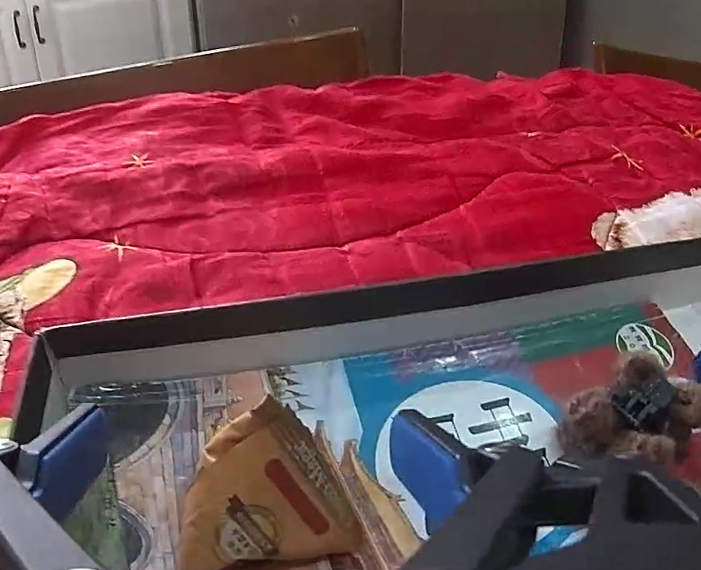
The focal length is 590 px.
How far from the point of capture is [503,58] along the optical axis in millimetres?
1361

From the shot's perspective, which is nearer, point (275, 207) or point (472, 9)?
point (275, 207)

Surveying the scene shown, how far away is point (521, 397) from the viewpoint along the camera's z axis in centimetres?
21.6

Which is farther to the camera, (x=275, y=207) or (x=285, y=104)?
(x=285, y=104)

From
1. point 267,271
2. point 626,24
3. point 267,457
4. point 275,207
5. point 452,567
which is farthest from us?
point 626,24

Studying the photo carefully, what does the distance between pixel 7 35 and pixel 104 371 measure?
155.8 cm

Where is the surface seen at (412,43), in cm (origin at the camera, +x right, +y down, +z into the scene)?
(15.8, -55.5, 128.7)

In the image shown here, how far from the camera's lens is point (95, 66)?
4.718 ft

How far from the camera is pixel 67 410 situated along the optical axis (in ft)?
0.64

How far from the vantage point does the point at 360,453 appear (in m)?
0.20

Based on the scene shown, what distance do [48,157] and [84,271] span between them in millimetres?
144

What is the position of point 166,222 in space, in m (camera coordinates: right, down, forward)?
(-0.102, -0.035, 0.315)

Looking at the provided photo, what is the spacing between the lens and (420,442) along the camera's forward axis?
126 mm

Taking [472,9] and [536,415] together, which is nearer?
[536,415]

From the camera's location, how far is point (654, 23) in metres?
1.13

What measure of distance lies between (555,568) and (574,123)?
1.436 feet

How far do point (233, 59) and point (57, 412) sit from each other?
465 millimetres

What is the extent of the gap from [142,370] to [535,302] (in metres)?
0.16

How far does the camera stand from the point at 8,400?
0.684 ft

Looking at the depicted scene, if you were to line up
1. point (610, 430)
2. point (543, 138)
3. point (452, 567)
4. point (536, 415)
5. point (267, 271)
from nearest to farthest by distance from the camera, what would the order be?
point (452, 567), point (610, 430), point (536, 415), point (267, 271), point (543, 138)

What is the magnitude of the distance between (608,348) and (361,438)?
0.380 feet

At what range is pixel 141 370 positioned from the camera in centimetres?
20.7

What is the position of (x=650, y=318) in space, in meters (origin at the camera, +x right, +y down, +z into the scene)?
(0.142, 0.016, 0.251)
